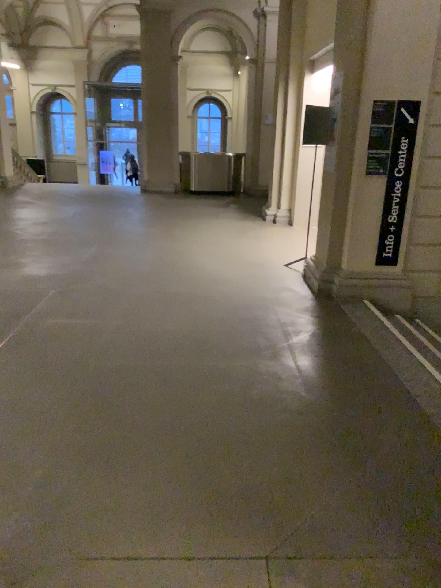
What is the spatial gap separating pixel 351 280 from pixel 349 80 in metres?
1.85

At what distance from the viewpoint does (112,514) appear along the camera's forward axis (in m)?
2.05

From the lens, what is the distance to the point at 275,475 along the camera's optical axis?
2.31 m

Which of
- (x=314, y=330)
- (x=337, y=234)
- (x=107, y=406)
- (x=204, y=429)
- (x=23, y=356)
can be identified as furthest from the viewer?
(x=337, y=234)

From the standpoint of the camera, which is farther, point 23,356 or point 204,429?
point 23,356

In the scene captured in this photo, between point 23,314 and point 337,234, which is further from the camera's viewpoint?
point 337,234

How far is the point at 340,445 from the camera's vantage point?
8.31ft

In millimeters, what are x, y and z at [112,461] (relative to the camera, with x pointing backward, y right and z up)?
(-2367, -517, -841)

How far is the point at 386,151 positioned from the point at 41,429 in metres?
3.66

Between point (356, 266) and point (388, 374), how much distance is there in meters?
1.70

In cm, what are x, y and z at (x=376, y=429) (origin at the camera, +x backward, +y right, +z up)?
(-268, 86, -78)

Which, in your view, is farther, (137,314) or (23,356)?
(137,314)

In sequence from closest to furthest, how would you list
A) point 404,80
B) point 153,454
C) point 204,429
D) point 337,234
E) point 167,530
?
point 167,530 < point 153,454 < point 204,429 < point 404,80 < point 337,234

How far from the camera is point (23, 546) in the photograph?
187 cm

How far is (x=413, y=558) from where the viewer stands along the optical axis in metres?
1.87

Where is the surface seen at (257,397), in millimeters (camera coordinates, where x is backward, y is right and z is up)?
(-2980, 229, -668)

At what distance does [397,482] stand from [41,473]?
165 centimetres

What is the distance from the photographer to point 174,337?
3801 millimetres

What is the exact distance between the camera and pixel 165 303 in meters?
4.51

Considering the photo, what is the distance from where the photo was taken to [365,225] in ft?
15.3

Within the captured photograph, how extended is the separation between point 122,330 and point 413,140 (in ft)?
10.1

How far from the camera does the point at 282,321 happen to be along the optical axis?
417 centimetres

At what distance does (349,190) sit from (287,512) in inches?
130
